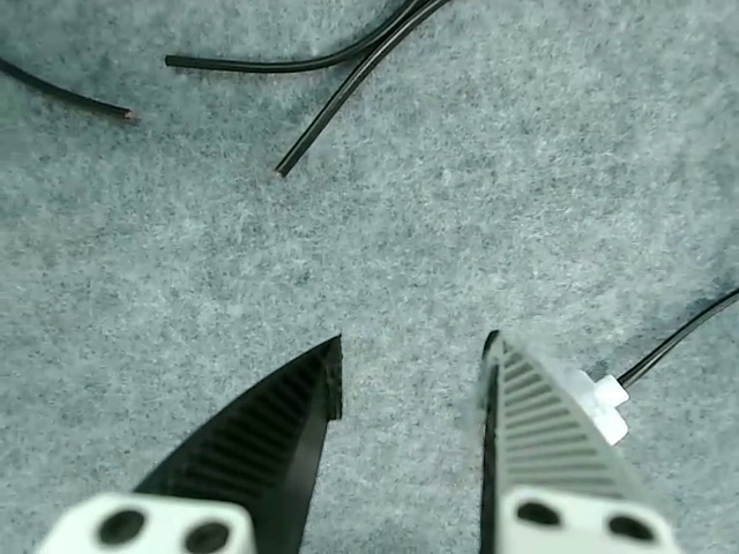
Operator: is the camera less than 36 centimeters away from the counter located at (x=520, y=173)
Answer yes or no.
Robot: yes
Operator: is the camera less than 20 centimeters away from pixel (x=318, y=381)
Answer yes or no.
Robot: yes
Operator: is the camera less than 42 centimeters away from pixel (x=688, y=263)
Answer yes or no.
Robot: yes
